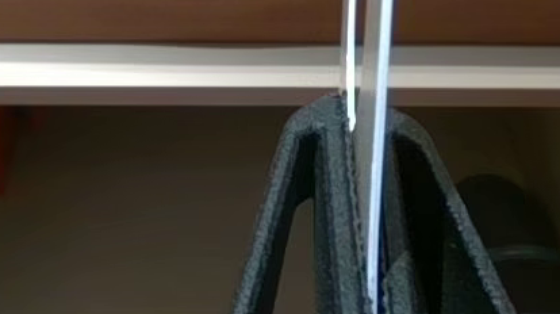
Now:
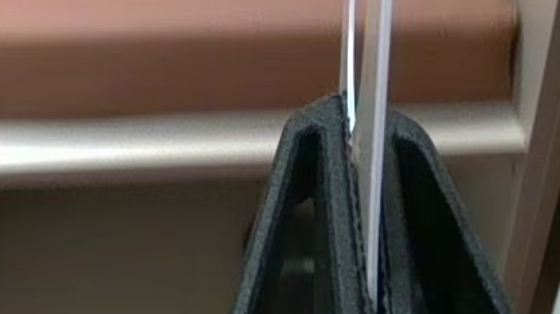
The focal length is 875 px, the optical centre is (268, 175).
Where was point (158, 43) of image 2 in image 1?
out of view
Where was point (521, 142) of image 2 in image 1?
out of view
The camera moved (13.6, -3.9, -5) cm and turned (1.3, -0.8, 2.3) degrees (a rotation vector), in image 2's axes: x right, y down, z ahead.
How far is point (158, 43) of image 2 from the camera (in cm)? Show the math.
Same point in image 1: out of view, so can't triangulate
Estimated depth ≈ 72.3 cm
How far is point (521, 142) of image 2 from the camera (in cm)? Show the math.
Same point in image 1: out of view, so can't triangulate
Estimated depth ≈ 73.5 cm
